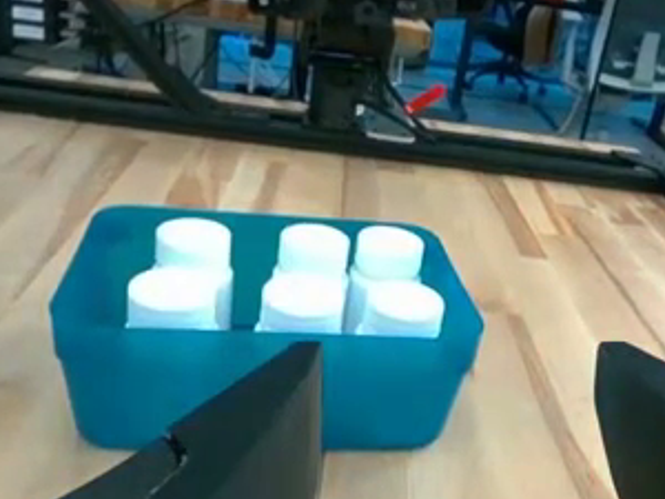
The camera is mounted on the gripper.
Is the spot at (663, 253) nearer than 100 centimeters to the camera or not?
yes

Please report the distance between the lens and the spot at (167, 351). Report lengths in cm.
29.0 centimeters

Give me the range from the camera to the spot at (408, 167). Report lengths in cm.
72.5 centimeters

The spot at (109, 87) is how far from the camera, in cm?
77.6 centimeters

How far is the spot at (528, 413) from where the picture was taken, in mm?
378 millimeters

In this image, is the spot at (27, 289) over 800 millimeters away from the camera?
no

